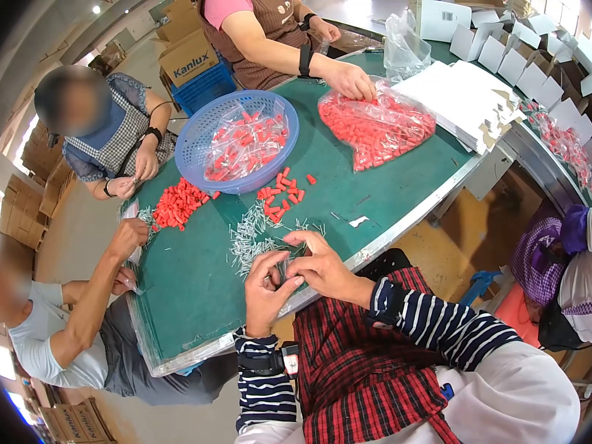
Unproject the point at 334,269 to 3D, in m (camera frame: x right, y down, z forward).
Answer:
(0.057, 0.070, 0.329)

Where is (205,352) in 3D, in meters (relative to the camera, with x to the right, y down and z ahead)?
(-0.188, 0.267, 0.385)

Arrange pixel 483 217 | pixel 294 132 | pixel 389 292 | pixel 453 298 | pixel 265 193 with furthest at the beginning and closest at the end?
1. pixel 483 217
2. pixel 453 298
3. pixel 265 193
4. pixel 294 132
5. pixel 389 292

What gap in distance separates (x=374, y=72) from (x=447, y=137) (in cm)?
34.5

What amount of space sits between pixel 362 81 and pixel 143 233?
0.64 metres

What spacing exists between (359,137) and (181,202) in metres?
0.45

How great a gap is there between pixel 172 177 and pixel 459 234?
1.34 metres

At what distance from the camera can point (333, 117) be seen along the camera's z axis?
19.39 inches

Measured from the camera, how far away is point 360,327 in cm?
42.5

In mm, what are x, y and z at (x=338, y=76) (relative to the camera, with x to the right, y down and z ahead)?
(93, -333, 436)

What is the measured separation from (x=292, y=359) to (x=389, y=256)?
1.208 ft

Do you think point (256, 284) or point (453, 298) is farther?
point (453, 298)

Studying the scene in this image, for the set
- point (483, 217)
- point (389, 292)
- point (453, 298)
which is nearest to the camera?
point (389, 292)

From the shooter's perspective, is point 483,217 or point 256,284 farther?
point 483,217

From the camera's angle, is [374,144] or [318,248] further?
[374,144]

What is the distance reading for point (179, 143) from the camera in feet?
1.44

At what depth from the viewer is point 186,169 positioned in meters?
0.43

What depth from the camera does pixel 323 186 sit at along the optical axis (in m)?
0.46

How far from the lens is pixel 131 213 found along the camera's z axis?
0.56 meters

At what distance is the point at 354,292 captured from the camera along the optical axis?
328mm

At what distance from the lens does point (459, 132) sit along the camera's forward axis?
391 mm

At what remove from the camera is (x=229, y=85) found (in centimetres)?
180.7

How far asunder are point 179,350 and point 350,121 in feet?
2.12
